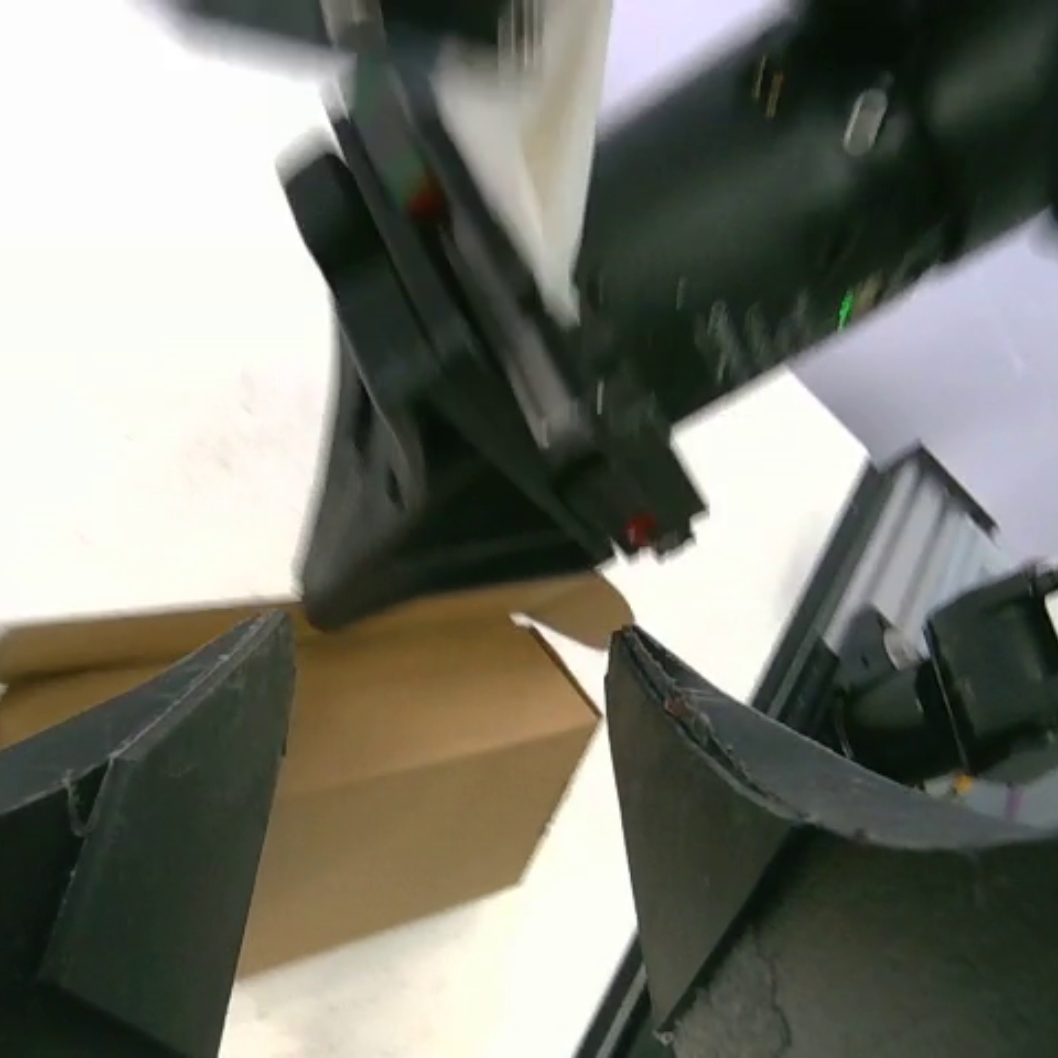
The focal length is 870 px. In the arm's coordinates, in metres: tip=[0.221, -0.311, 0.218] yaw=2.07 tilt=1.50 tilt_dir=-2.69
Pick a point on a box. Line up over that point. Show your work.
Box: at (444, 726)
Going straight down, the gripper lands at: (183, 880)
Offset right in the picture ≈ 0.046 m
Offset up in the picture ≈ 0.028 m
Picture right, in the arm's axes = (cos(yaw), sin(yaw)) = (cos(2.07), sin(2.07)) = (-0.479, 0.878)
Picture up, in the arm's axes = (-sin(yaw), cos(yaw)) = (-0.878, -0.479)
Move = offset right * picture right + offset up * picture up = 0.046 * (-0.479, 0.878) + 0.028 * (-0.878, -0.479) = (-0.047, 0.027) m
Target = tip + move = (0.221, -0.311) + (-0.047, 0.027) = (0.174, -0.284) m
Length of the move = sqrt((-0.047)^2 + 0.027^2) = 0.054 m
Lined up before moving (within 0.02 m)? 0.054 >= 0.02, so no
